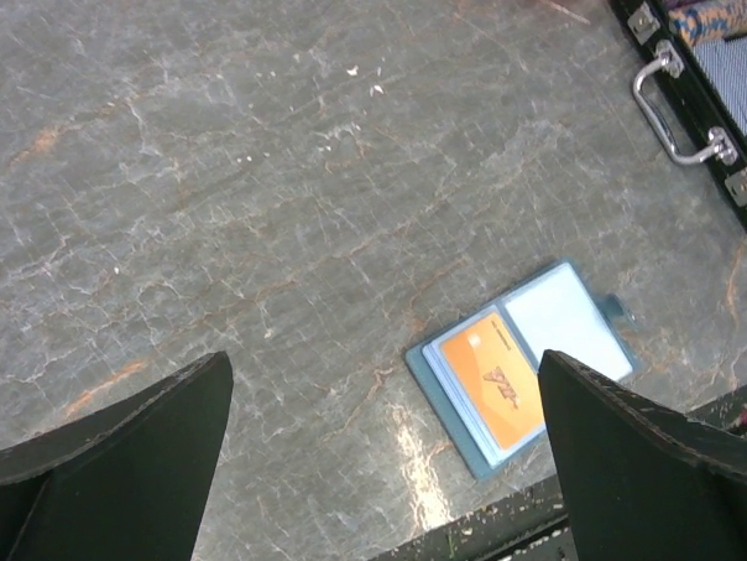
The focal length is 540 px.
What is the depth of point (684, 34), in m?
0.488
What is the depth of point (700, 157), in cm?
48.3
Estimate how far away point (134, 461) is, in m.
0.092
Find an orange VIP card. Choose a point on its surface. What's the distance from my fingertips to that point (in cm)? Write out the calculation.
Where the fingertips would meet: at (384, 365), depth ≈ 14.9 cm
Orange VIP card: at (494, 372), depth ≈ 38.5 cm
Forward = object depth - fingertip depth = 38.5 - 14.9 = 23.6 cm
Right of the fingertips ≈ 7.5 cm
Down from the fingertips ≈ 3.4 cm
Distance = sqrt(forward^2 + right^2 + down^2) = sqrt(23.6^2 + 7.5^2 + 3.4^2) = 25.0 cm
